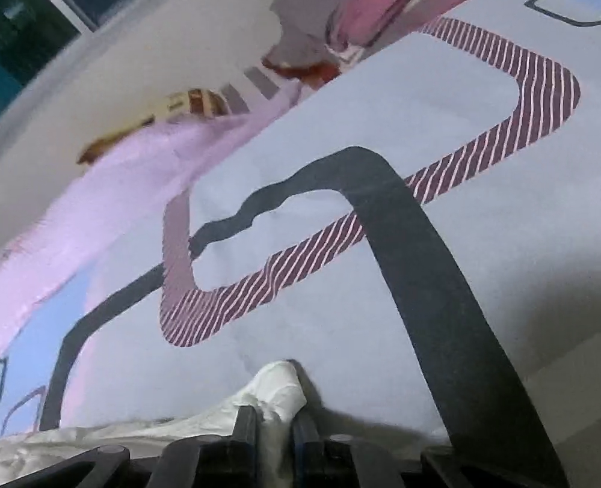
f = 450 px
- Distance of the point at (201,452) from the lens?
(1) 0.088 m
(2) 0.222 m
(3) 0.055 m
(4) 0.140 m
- (1) 0.088 m
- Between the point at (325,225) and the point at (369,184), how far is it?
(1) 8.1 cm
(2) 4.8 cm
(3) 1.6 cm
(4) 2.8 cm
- (4) 2.8 cm
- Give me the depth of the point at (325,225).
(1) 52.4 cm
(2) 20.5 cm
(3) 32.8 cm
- (2) 20.5 cm
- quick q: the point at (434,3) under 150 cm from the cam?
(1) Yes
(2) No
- (1) Yes
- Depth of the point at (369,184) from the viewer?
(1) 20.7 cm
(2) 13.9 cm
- (1) 20.7 cm
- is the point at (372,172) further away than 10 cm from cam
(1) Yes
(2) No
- (1) Yes
